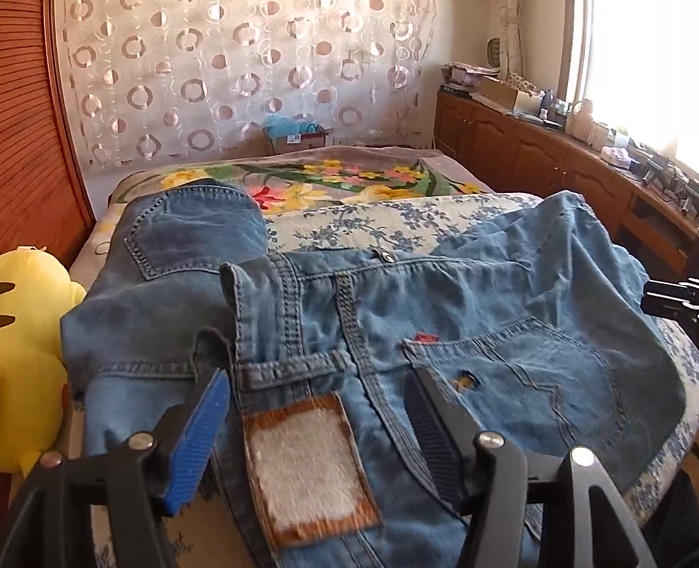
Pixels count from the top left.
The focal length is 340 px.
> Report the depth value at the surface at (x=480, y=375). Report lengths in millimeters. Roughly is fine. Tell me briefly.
209 millimetres.
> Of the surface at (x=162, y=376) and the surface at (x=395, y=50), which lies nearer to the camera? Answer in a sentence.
The surface at (x=162, y=376) is closer.
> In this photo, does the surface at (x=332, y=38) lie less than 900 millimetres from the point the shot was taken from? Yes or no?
No
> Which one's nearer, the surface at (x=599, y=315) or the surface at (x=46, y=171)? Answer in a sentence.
It looks like the surface at (x=599, y=315) is nearer.
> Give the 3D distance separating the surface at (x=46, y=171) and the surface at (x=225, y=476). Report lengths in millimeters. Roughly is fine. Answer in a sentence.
The distance is about 1054 millimetres.
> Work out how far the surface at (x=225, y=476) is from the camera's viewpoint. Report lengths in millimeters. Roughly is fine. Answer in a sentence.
Its depth is about 138 millimetres.
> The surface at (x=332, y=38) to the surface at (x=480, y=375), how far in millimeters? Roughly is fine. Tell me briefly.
Approximately 2066 millimetres.
